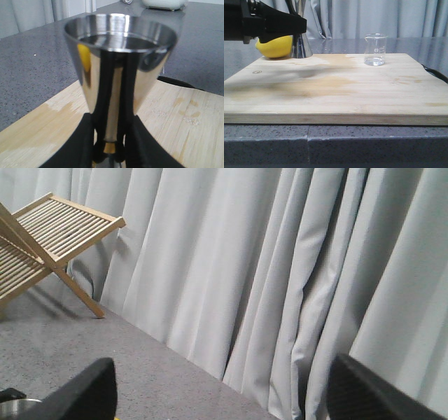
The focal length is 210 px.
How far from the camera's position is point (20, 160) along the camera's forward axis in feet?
0.705

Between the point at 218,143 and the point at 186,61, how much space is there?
267 mm

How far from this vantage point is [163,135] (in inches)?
9.93

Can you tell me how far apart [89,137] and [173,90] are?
0.891ft

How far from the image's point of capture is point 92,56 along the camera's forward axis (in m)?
0.067

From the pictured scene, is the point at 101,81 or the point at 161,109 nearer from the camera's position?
the point at 101,81

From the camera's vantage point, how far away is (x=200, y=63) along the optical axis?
0.471 meters

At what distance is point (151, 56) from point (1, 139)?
0.228 metres

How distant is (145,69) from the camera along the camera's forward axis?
0.071 metres

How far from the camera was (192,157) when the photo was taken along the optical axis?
22.6 centimetres

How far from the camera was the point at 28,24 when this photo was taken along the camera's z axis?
0.653 meters

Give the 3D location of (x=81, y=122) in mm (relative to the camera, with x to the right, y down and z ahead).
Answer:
(-14, 18, 95)

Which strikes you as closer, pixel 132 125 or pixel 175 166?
pixel 175 166

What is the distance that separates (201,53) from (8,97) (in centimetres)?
44.7

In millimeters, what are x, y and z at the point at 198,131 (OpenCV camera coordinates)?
(105, 58, 259)

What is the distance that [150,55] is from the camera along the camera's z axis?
0.067 metres

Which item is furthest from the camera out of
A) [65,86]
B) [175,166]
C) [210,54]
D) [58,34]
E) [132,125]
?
[58,34]

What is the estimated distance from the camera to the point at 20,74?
0.399 meters

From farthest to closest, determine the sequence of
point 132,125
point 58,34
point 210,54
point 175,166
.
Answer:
point 58,34 → point 210,54 → point 132,125 → point 175,166

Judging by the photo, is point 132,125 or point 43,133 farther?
point 43,133

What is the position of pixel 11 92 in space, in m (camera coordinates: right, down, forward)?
(-0.168, 0.014, 0.348)

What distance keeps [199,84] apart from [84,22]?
0.343 m

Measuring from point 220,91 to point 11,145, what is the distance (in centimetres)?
33.7
